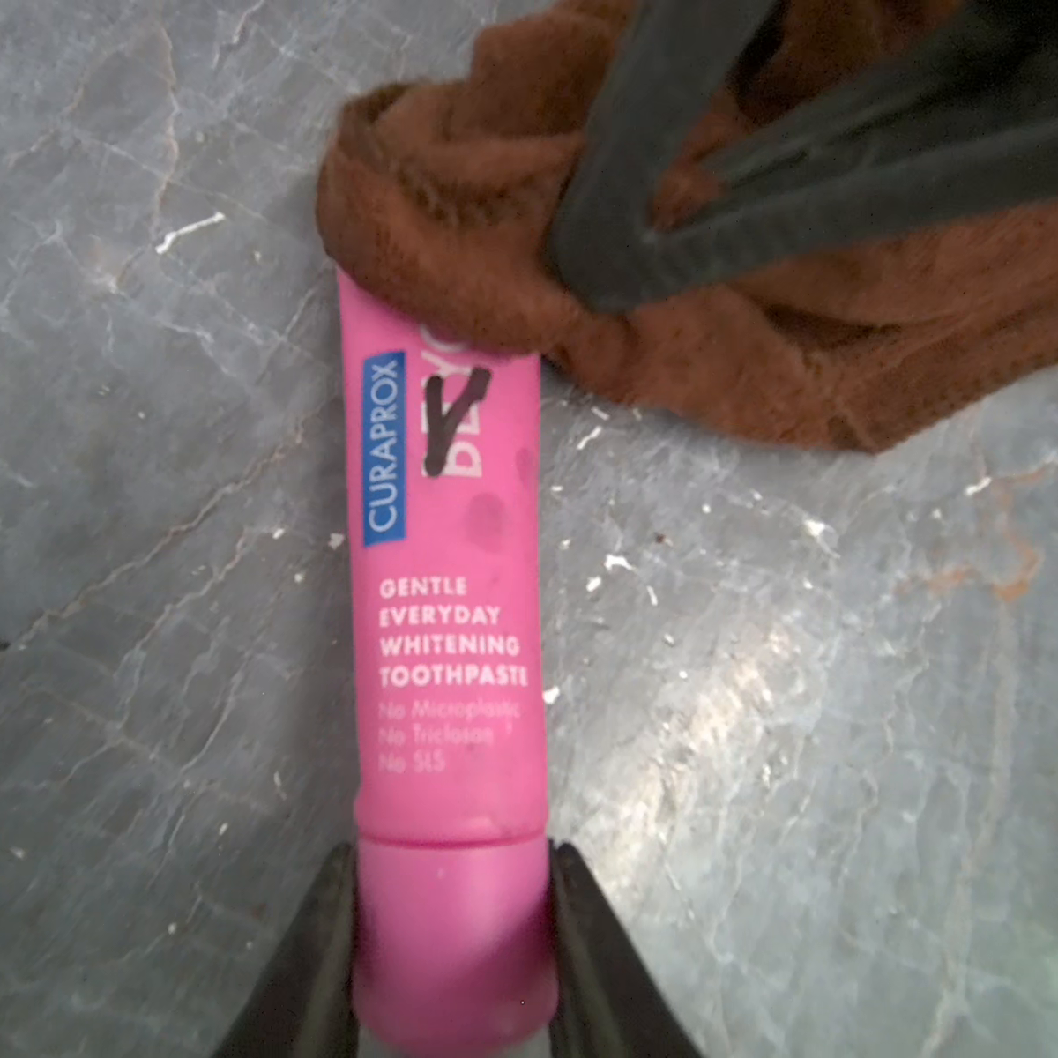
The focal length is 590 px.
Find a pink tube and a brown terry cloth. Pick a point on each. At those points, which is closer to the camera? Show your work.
Pink tube: pixel (453, 975), depth ~ 7.6 cm
Brown terry cloth: pixel (841, 346), depth ~ 11.3 cm
Comparison: 7.6 < 11.3
Closer: pink tube
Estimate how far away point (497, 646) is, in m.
0.09
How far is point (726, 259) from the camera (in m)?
0.09
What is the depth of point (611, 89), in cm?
7.9
